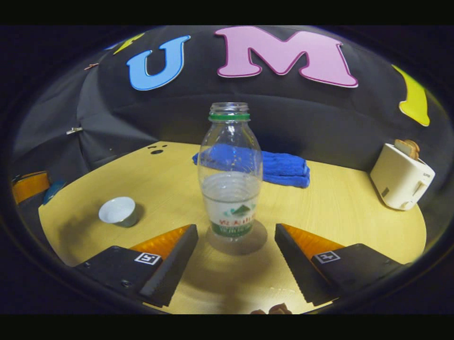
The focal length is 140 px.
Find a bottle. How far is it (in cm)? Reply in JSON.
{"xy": [229, 162], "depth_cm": 12.1}
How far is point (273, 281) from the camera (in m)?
0.126
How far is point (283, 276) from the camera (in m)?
0.131
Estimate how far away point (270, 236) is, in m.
0.195
